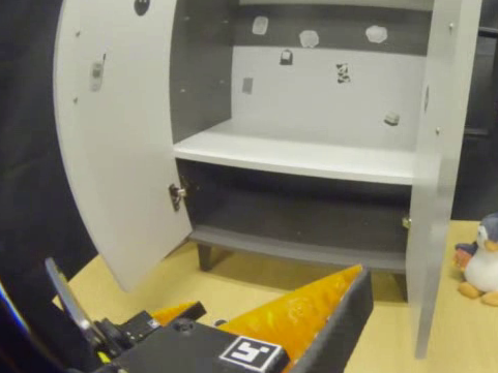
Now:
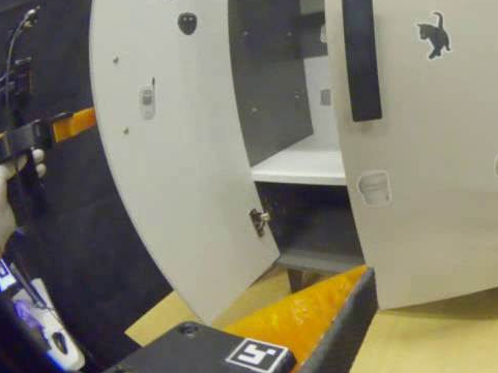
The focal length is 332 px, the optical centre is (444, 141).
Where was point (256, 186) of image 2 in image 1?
[176, 162]
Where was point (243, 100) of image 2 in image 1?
[175, 82]
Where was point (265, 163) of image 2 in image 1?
[186, 142]
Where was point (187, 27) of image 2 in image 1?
[141, 8]
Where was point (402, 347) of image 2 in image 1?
hidden
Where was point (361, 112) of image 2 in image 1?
moved
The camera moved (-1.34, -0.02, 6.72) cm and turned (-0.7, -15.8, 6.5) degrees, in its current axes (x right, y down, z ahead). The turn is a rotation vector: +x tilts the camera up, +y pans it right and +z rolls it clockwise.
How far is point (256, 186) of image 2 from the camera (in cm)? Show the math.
Match in image 1: (176, 162)
Lens distortion: too large to triangulate
Estimated depth ≈ 51.5 cm
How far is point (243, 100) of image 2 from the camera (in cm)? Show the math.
Match in image 1: (175, 82)
Lens distortion: too large to triangulate
Estimated depth ≈ 48.9 cm
